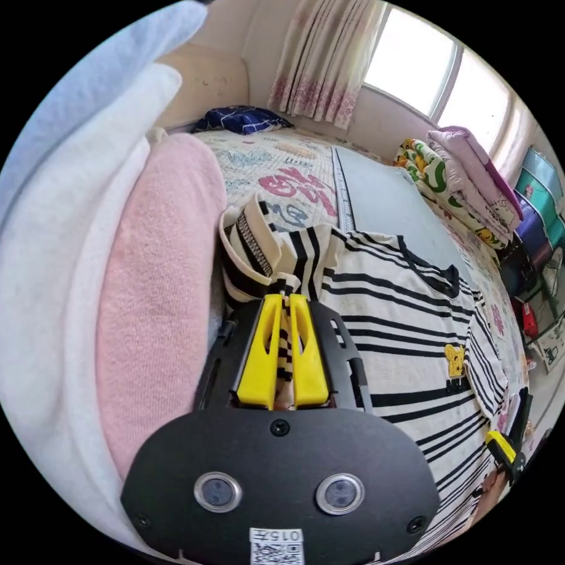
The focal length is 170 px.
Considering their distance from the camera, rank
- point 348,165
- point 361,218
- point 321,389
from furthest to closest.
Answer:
point 348,165 > point 361,218 > point 321,389

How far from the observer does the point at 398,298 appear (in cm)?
22.6

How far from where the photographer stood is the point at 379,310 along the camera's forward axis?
0.681 ft

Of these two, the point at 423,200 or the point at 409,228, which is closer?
the point at 409,228

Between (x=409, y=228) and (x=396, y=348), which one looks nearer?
(x=396, y=348)

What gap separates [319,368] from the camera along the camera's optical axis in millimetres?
70

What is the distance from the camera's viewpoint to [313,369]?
0.228ft

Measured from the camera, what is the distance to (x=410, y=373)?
16.4cm

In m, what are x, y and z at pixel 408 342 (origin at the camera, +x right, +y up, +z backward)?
(0.171, -0.079, -0.188)

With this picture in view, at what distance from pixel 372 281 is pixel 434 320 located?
0.462 feet

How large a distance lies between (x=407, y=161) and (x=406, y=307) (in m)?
1.262

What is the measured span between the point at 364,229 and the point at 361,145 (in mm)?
1397

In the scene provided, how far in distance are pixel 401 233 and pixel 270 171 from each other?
36.0cm

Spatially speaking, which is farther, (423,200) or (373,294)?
(423,200)

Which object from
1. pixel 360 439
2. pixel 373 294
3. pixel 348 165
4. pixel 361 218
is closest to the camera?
pixel 360 439

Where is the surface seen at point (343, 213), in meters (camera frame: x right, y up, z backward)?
(0.132, 0.151, -0.348)

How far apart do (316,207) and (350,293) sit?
0.216 m

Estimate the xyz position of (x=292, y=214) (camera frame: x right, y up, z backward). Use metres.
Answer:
(0.020, 0.128, -0.313)

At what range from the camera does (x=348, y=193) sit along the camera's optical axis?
0.409m

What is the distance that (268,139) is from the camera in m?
0.620

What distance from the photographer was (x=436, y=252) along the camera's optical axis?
350 mm

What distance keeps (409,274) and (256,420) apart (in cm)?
32.6

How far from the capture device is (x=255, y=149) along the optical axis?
1.614ft
